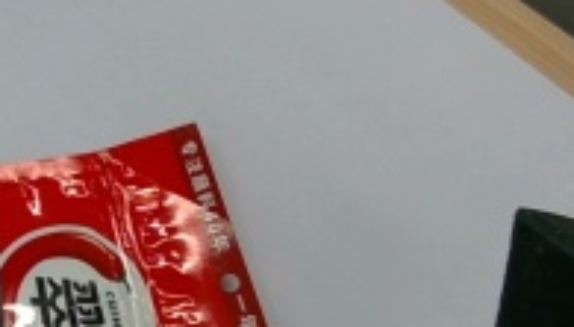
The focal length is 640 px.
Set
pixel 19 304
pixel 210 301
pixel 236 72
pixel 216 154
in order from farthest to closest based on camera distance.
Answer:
1. pixel 236 72
2. pixel 216 154
3. pixel 210 301
4. pixel 19 304

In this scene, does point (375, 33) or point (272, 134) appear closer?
point (272, 134)

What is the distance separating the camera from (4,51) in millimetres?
308

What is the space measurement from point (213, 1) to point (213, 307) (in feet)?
0.64

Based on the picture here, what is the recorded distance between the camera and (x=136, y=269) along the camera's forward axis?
0.849 feet

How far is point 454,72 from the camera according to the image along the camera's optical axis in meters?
0.41

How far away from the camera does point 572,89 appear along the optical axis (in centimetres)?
46.5

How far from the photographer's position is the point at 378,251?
311mm

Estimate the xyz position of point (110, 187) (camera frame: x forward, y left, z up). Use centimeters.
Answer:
(27.7, 7.9, -1.0)

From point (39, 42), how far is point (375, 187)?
0.19 meters

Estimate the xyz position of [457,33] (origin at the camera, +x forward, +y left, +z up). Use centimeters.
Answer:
(42.9, -10.6, 8.1)

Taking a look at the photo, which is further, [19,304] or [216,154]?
[216,154]

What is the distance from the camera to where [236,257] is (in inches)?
10.55

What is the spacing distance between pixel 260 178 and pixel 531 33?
27.3 centimetres

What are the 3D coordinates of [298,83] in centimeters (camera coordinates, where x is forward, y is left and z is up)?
(35.9, -0.5, 4.3)

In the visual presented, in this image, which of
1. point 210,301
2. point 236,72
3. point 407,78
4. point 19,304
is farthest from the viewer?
point 407,78

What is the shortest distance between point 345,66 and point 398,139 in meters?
0.06

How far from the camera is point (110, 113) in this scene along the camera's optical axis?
307mm

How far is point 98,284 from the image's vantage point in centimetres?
25.1

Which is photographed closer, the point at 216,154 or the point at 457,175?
the point at 216,154

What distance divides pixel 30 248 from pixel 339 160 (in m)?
0.16

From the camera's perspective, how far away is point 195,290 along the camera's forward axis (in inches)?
10.18

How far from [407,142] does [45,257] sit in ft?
0.66
